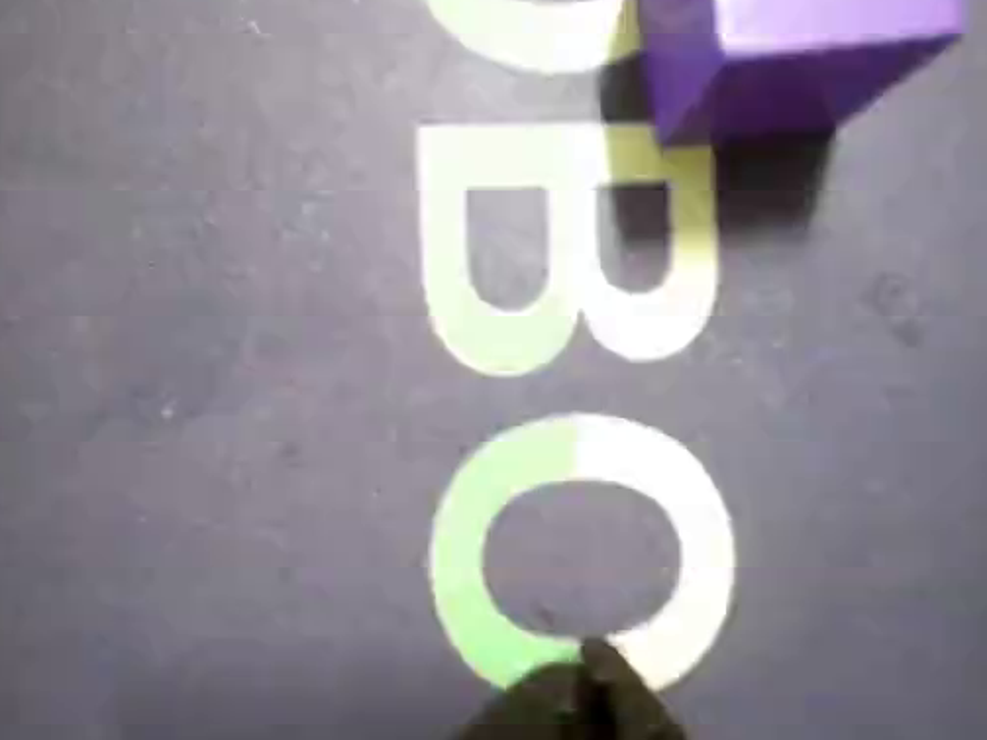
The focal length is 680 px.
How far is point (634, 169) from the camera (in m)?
0.080
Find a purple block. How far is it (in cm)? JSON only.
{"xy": [779, 14], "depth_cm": 5.8}
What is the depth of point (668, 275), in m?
0.081
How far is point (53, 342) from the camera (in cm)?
7.9
